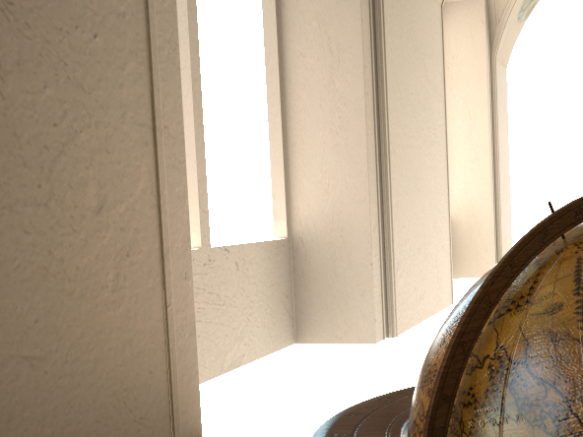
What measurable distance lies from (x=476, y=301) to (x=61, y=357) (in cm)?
309

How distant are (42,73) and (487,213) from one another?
13189 millimetres

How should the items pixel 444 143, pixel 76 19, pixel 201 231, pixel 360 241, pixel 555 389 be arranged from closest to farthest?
pixel 555 389 → pixel 76 19 → pixel 201 231 → pixel 360 241 → pixel 444 143

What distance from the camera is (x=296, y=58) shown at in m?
9.32

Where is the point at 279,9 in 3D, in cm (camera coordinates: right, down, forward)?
(-12, -219, 938)

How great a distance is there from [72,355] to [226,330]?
3758mm

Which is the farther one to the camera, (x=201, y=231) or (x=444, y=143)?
(x=444, y=143)

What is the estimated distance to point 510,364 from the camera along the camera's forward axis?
133cm

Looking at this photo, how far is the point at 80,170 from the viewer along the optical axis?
4.34 metres

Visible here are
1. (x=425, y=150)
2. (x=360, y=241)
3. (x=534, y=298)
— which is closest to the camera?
(x=534, y=298)

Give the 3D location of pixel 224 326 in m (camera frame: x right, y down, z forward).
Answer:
(-0.60, 0.97, 7.86)

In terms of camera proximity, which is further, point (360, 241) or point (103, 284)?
point (360, 241)

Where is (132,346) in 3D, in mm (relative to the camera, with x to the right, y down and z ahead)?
(-838, 682, 4670)

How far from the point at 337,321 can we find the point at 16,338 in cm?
565

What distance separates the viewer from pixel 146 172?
4.89 m

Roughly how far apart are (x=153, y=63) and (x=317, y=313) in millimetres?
4807

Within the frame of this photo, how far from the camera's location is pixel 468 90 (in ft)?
54.0

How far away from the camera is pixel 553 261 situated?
56.3 inches

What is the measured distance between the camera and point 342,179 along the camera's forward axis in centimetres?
916

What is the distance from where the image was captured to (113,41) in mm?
4670

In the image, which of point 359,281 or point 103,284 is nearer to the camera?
point 103,284

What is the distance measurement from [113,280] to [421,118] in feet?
23.0

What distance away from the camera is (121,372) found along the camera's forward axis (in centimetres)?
457
